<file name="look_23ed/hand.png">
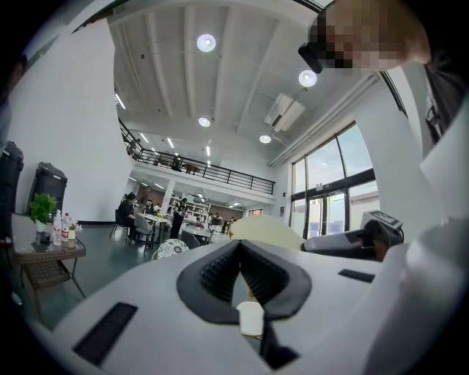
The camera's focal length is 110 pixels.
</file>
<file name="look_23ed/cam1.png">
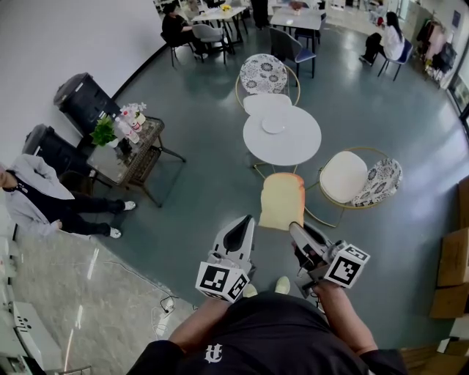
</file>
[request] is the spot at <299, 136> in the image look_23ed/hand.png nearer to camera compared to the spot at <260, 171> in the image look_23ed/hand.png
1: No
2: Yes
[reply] 2
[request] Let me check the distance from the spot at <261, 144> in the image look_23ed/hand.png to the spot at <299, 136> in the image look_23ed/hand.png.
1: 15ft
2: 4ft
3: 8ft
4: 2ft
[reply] 3
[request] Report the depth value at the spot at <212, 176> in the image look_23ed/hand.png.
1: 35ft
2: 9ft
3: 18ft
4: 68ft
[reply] 3
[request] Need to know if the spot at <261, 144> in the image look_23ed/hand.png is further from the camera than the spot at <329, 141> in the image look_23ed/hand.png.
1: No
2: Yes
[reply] 2
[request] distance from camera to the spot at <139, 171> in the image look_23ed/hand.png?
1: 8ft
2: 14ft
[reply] 2
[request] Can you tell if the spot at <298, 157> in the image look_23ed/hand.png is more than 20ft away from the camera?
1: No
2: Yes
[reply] 1
